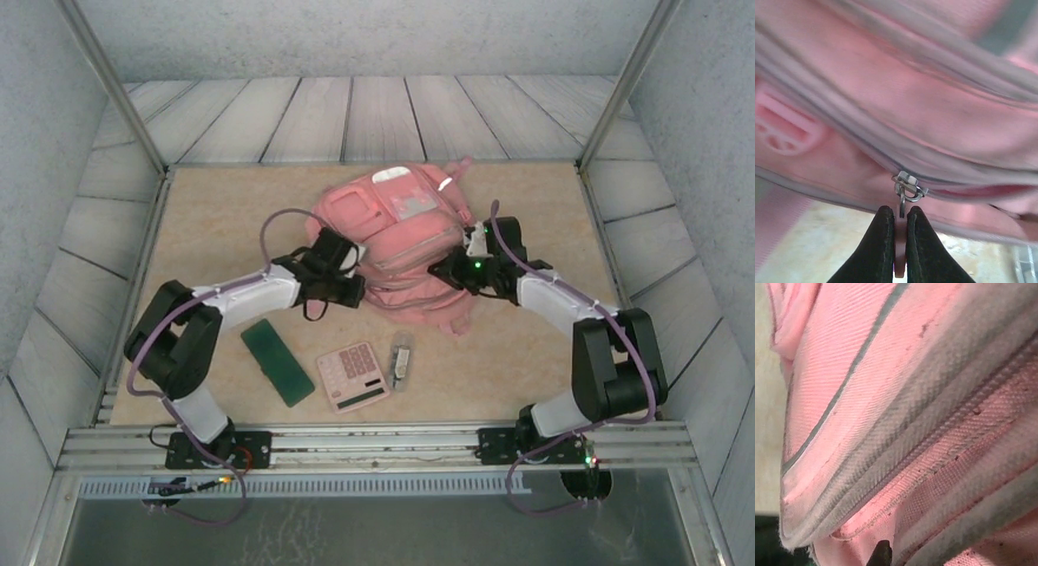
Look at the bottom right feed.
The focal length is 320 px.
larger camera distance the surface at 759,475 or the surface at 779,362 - The surface at 759,475
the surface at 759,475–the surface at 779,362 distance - 225 mm
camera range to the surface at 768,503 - 548 mm
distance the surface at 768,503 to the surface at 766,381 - 207 mm
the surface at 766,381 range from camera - 521 mm
